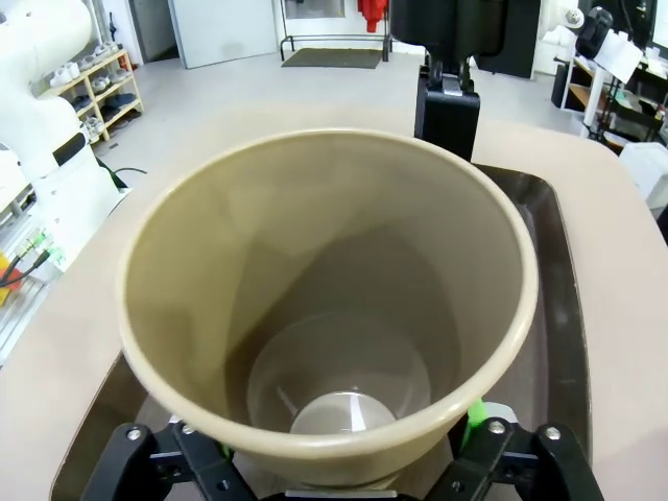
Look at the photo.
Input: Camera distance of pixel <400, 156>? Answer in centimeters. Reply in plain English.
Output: Pixel <400, 156> sits about 11.3 cm away.
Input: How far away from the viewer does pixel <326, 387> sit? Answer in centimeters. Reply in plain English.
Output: It's about 16.4 cm away.
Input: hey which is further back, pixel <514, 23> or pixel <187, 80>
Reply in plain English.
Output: Pixel <187, 80> is further away.
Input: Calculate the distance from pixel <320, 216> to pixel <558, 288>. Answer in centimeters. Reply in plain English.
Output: They're about 20.4 cm apart.
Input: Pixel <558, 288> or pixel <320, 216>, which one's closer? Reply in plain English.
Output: pixel <320, 216>
